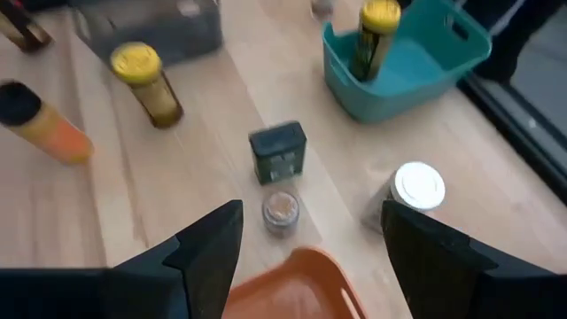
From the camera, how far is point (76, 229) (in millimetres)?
336

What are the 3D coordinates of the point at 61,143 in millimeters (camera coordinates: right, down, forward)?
(-267, -21, 339)

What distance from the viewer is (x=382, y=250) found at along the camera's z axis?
0.33 metres

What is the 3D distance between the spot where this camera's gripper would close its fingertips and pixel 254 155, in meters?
0.20

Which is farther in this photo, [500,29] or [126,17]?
[500,29]

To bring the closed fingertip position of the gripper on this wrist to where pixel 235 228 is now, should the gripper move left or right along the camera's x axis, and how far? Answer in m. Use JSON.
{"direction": "left", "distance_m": 0.026}

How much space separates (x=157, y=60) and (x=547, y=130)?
6.010 feet

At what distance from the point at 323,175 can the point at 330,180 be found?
1.1 centimetres

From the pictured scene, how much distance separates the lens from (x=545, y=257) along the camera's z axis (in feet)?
1.07

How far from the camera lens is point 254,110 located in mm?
415

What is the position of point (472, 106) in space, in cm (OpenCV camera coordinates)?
(27.8, -8.1, 41.9)

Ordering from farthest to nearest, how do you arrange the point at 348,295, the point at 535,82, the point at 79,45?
the point at 535,82 → the point at 79,45 → the point at 348,295

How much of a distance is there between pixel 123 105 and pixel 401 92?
0.38 metres

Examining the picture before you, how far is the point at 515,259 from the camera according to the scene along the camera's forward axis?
0.06 meters

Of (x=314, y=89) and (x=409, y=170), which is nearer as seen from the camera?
(x=409, y=170)

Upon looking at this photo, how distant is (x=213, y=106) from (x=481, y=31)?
38.4 cm

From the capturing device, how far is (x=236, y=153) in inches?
15.11

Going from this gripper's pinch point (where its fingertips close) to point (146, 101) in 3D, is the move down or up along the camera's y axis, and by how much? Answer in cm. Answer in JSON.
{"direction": "up", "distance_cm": 9.1}

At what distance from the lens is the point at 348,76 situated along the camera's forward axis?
0.35 metres

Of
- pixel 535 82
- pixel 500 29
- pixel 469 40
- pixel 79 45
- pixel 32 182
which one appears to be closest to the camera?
pixel 32 182

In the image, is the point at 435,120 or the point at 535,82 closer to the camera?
the point at 435,120

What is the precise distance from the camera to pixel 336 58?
0.36m

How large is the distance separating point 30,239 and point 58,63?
284 millimetres

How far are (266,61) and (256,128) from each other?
12.8 centimetres

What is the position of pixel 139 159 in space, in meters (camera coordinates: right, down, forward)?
(-0.193, -0.002, 0.378)

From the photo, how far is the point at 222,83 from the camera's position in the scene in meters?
0.44

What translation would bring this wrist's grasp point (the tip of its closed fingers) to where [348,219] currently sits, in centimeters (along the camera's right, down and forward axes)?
(6.6, 5.1, 23.5)
